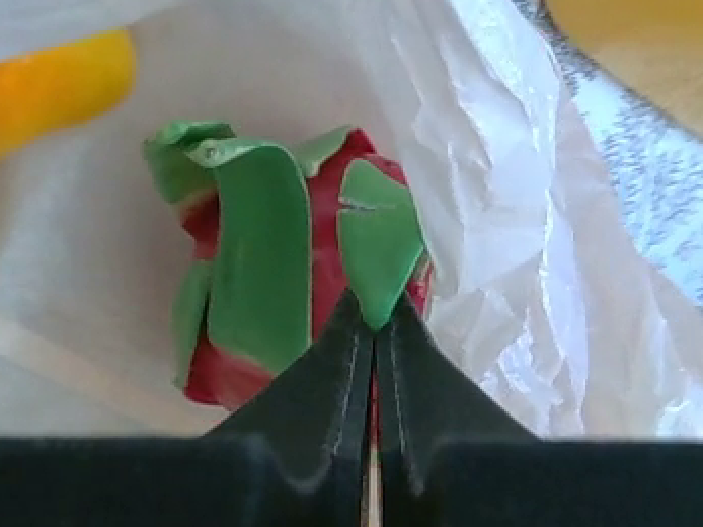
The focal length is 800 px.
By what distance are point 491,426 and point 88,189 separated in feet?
0.69

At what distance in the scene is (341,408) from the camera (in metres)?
0.09

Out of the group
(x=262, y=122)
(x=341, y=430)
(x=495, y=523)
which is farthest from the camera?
(x=262, y=122)

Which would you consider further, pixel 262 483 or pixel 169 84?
pixel 169 84

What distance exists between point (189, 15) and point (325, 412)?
20.0 cm

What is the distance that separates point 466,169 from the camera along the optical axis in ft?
0.50

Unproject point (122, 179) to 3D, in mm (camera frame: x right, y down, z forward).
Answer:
(-76, -28, 266)

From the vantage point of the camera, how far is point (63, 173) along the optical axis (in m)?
0.26

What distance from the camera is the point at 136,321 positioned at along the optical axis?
0.903 feet

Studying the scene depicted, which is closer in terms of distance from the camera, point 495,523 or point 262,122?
point 495,523

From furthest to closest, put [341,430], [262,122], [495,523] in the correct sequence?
[262,122], [341,430], [495,523]

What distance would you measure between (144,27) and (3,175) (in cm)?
6.5

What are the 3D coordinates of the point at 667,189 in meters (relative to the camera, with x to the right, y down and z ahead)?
(0.159, -0.037, 0.393)

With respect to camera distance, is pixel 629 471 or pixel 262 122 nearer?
pixel 629 471

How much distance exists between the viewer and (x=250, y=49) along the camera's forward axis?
0.25m

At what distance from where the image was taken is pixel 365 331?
0.12m

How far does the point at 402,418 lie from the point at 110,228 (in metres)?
0.20

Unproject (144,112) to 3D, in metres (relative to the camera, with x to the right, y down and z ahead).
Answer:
(-0.068, -0.050, 0.263)

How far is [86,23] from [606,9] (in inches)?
7.50

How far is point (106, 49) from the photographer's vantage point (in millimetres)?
249

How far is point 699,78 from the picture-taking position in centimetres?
29.3

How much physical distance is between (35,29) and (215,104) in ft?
0.19

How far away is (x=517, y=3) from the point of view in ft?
1.07
